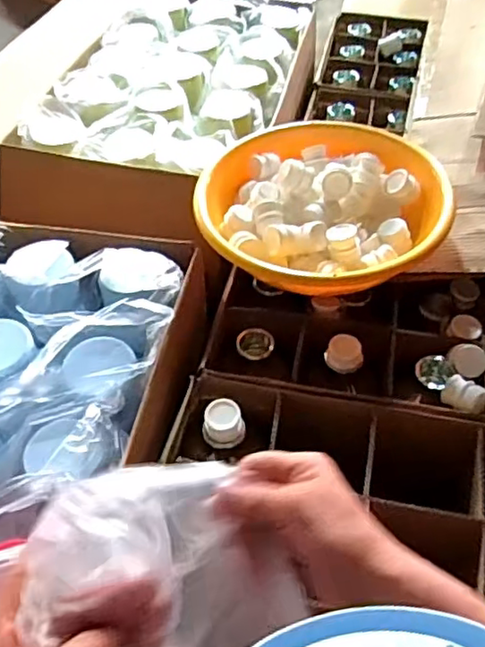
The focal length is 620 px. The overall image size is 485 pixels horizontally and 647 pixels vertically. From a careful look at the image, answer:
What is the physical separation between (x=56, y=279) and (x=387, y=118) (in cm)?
74.1

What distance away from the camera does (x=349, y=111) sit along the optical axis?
1.235 meters

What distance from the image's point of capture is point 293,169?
905mm

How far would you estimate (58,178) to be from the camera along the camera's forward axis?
1046mm

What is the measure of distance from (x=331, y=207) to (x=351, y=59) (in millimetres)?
673

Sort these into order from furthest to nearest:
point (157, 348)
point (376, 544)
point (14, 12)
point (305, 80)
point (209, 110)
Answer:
point (14, 12)
point (305, 80)
point (209, 110)
point (157, 348)
point (376, 544)

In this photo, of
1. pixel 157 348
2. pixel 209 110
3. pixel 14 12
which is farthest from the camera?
pixel 14 12

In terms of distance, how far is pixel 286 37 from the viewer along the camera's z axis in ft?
4.449

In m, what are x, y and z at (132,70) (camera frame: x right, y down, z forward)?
(-0.224, -0.516, 1.259)

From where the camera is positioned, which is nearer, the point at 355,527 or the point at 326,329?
the point at 355,527

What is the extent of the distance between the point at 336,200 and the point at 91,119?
51.2cm

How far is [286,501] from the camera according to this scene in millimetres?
363

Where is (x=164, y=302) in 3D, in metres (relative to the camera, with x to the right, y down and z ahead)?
(-0.104, -0.028, 0.826)

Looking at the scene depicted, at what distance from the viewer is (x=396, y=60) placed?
4.528 feet

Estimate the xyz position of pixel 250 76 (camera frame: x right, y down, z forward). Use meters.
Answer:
(0.015, -0.496, 1.244)

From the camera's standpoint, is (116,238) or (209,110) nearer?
(116,238)

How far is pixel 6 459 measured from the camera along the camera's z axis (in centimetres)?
72.3

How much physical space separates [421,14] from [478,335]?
0.968 m

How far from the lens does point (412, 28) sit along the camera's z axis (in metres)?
1.450

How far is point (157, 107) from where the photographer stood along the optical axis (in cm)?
116.3

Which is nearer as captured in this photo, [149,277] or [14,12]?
[149,277]

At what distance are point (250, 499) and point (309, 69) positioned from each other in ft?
4.139

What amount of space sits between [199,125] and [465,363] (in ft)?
2.126
